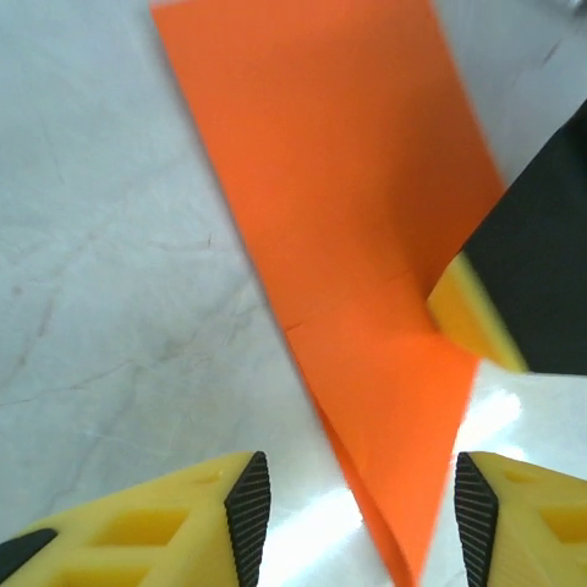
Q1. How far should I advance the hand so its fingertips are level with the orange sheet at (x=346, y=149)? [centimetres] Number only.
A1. 9.2

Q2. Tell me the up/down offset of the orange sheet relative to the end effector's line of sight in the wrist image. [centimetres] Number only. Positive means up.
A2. +4.6

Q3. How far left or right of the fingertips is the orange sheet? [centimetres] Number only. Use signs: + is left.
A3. +0.4

